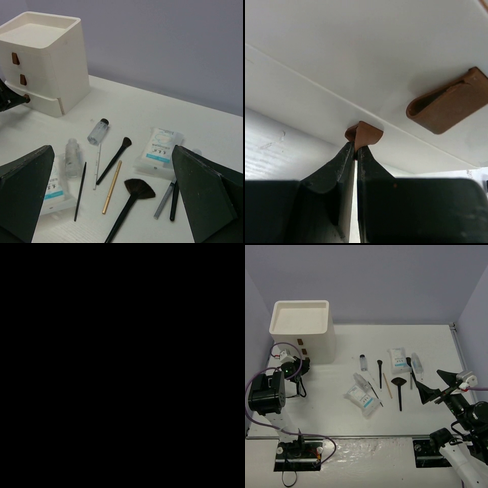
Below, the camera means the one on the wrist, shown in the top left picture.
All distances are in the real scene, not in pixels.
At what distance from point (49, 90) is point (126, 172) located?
354 millimetres

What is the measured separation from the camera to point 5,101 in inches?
23.61

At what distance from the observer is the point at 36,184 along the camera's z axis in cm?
11.3

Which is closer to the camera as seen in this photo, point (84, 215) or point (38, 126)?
point (84, 215)

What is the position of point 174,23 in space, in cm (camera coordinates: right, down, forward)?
(16.9, -31.0, 63.4)

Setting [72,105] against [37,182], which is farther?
[72,105]

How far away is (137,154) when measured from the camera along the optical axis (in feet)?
1.887

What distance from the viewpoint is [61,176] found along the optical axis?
496 mm

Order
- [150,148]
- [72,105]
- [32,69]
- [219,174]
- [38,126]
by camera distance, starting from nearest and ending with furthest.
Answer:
[219,174]
[150,148]
[32,69]
[38,126]
[72,105]

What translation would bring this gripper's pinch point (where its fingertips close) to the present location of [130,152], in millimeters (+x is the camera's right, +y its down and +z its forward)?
(33, 68, 432)

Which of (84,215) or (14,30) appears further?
(14,30)

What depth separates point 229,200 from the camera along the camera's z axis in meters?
0.076

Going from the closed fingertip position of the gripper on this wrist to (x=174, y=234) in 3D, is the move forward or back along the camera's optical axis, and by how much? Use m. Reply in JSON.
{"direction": "forward", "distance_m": 0.272}

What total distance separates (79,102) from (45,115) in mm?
135

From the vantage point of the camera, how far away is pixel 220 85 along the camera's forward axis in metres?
0.697

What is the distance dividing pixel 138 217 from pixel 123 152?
0.615ft

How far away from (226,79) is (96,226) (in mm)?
596

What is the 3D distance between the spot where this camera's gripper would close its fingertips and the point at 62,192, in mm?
364

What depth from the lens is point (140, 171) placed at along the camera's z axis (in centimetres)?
53.1

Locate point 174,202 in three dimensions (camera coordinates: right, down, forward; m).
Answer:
(0.121, 0.187, 0.464)

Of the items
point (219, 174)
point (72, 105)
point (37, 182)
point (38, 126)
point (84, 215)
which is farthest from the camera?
point (72, 105)

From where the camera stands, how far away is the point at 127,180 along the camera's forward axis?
20.04 inches

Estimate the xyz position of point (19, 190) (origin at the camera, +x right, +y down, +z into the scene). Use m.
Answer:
(-0.050, 0.034, 0.094)

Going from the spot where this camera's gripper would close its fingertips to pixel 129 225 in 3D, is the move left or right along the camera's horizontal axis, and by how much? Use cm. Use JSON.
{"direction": "right", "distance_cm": 2.4}

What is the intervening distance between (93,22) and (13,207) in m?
0.805

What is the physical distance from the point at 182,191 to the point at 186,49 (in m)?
0.637

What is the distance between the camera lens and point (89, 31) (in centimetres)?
80.4
